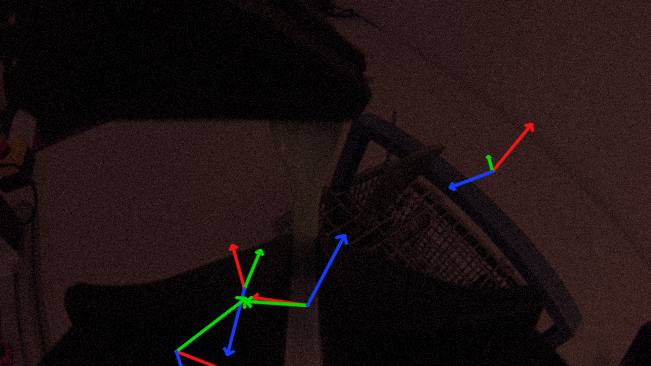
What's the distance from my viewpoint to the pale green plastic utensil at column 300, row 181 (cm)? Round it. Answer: 9 cm
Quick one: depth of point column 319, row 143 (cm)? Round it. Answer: 9 cm
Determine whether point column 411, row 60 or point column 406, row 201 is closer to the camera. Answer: point column 406, row 201
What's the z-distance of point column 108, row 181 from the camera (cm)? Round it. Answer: 40 cm
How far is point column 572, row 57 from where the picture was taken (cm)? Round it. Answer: 44 cm
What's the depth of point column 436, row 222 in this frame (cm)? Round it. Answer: 28 cm
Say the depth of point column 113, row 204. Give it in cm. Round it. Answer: 38 cm
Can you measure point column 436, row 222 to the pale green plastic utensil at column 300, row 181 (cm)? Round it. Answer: 22 cm
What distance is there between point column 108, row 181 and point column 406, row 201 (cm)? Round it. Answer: 42 cm
